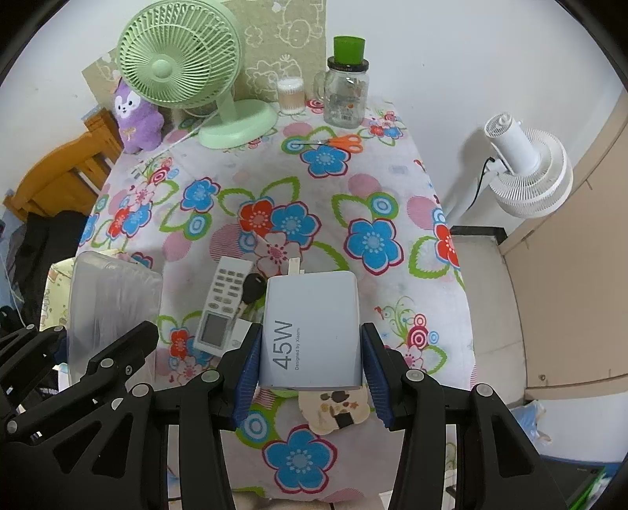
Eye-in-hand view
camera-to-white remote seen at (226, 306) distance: 270mm.
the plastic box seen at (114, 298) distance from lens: 95mm.
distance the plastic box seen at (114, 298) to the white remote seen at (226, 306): 178mm.
